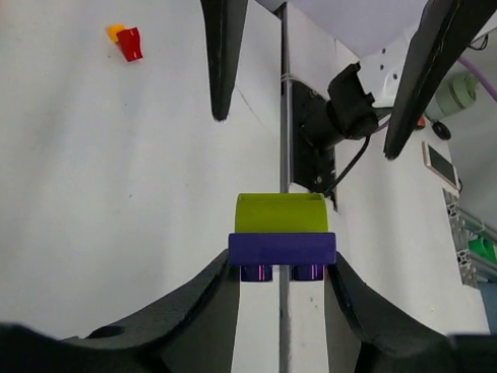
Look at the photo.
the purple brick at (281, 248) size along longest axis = 3.1 centimeters
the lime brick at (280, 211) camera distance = 13.1 centimeters
